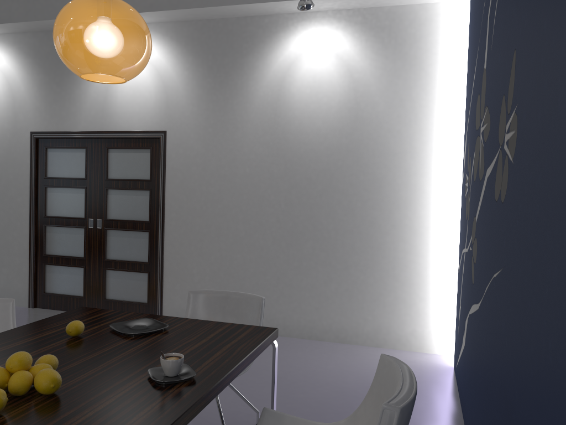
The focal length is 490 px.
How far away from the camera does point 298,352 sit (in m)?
4.45

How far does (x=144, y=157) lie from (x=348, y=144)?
2.23m

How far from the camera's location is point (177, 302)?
523cm

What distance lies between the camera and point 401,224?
4.57 metres

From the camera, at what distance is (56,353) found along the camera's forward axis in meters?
1.92

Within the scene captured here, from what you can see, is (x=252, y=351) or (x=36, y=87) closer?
(x=252, y=351)

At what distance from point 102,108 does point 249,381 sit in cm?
343

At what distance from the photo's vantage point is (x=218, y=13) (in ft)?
16.0

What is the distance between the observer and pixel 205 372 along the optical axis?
177 centimetres

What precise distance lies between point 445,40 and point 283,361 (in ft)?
10.5

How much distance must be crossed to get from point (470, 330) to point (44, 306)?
189 inches

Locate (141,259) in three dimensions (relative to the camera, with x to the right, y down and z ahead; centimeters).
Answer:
(-156, 52, 538)

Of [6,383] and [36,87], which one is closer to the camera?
[6,383]

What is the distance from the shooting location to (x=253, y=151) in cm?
495

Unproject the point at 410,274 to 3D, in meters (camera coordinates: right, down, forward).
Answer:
(1.19, 0.58, 4.56)

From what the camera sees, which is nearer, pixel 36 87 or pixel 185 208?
pixel 185 208

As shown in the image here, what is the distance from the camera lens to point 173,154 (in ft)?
17.0

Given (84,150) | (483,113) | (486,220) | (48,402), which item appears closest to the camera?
(48,402)

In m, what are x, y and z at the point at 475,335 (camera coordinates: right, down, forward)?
(1.07, 0.68, 2.73)

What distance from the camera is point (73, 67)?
5.95 ft

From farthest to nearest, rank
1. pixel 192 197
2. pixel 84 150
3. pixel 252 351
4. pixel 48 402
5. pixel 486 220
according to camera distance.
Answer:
pixel 84 150 > pixel 192 197 > pixel 486 220 > pixel 252 351 > pixel 48 402

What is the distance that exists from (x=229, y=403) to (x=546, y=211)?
264 centimetres

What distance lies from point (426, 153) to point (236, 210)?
1941 millimetres
